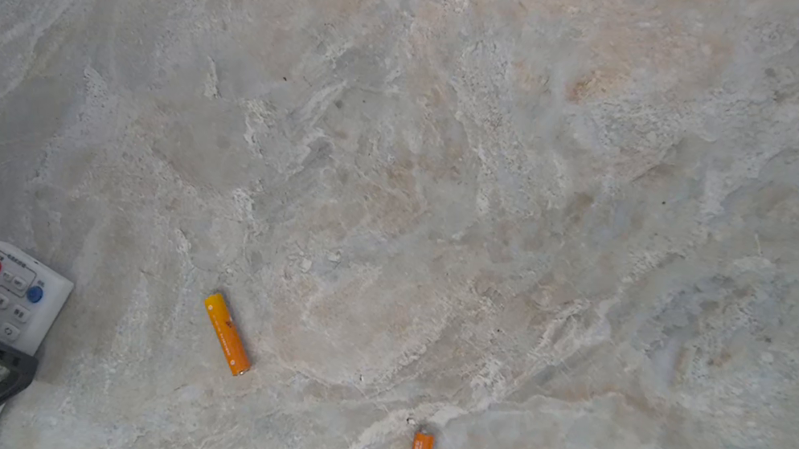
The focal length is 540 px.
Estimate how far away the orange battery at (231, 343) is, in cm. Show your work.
Physical span ~ 4.3 cm
Edges: (211, 295), (243, 372)
Span in the image = sqrt((243 - 211)**2 + (372 - 295)**2) = 83 px
Depth = focal length * physical span / span in the image = 540 * 4.3 / 83 = 28.0 cm
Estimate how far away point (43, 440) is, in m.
0.30
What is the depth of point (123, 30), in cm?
33.8
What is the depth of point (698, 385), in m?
0.27
